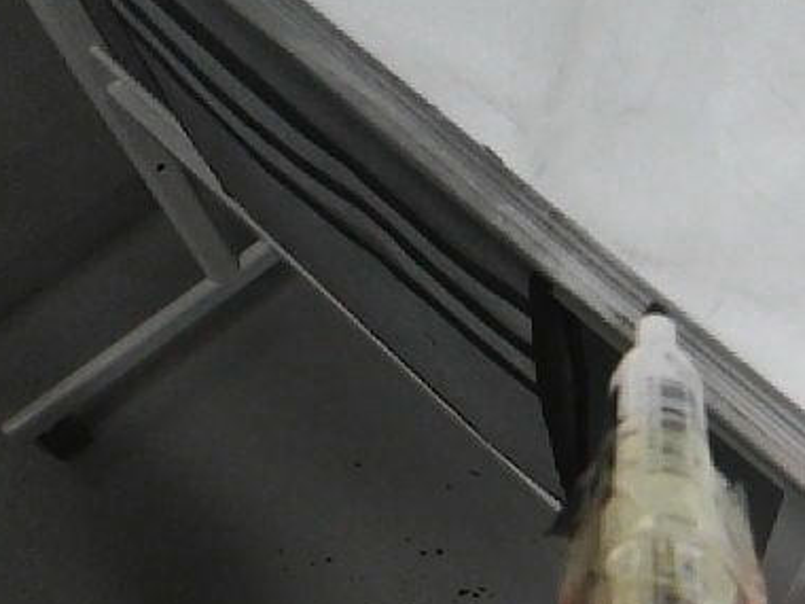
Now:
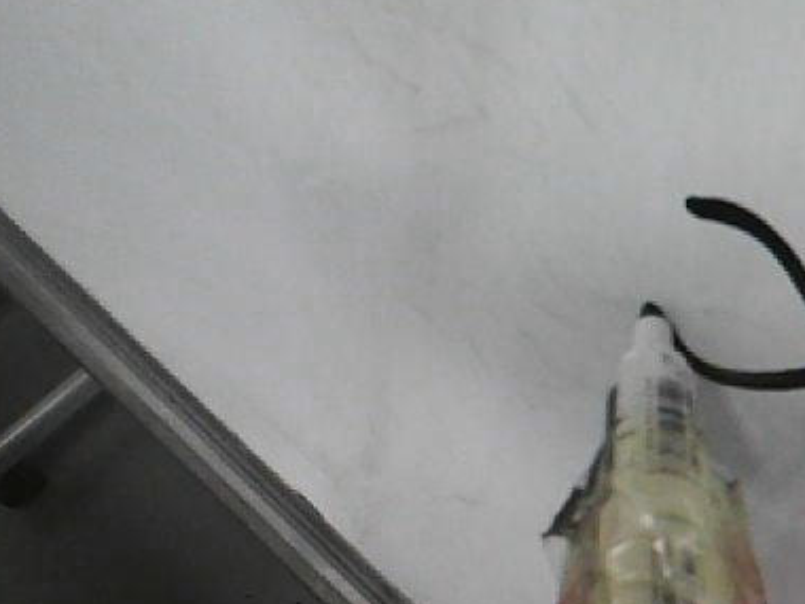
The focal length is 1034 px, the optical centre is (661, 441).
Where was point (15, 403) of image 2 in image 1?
[72, 363]
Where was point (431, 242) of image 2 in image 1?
out of view
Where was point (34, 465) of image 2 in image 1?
[85, 420]
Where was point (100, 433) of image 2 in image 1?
[150, 394]
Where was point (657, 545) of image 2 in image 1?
moved
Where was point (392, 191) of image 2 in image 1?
out of view
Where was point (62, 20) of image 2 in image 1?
out of view
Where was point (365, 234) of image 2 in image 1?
out of view
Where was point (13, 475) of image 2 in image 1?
[64, 428]
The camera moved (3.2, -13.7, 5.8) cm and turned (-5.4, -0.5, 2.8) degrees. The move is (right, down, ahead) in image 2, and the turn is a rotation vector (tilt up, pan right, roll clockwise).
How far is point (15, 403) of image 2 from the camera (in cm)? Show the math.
In image 1: (72, 363)
Lens distortion: too large to triangulate
Estimated depth ≈ 119.9 cm
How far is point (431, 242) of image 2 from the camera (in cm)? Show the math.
In image 1: out of view, so can't triangulate
Estimated depth ≈ 20.6 cm
